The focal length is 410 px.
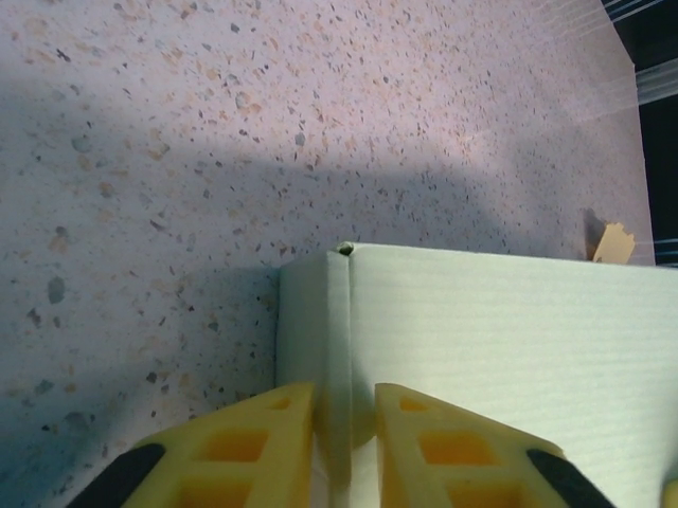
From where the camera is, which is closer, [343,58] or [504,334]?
[504,334]

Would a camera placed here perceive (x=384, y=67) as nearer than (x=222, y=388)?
No

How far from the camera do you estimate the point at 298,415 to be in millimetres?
74

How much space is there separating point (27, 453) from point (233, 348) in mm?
49

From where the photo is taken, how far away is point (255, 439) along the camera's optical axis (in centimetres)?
7.0

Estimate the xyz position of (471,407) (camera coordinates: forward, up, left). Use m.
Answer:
(0.111, -0.042, -0.036)

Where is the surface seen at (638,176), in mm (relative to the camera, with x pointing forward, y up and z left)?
(563, 107, -413)

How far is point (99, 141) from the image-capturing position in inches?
3.82

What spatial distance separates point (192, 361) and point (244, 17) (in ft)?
0.348

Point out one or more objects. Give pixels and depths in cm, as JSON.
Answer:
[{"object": "box", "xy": [498, 349], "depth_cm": 11.5}, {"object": "small tan scrap", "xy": [612, 242], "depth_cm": 36.7}]

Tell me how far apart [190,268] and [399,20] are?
0.156 meters

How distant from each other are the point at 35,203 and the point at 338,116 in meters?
0.103

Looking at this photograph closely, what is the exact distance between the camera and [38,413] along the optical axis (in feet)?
0.274

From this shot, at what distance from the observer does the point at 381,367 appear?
97 millimetres

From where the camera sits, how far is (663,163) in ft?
2.093

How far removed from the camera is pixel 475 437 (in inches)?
2.70

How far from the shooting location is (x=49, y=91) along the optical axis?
0.091 m
